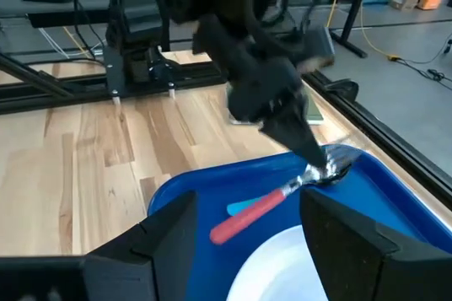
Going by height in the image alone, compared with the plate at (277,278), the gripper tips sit higher.
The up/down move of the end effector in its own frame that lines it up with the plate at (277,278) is 17.4cm down.
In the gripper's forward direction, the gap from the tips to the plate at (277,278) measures 13.3cm.
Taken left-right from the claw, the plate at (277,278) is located 4.4cm right.
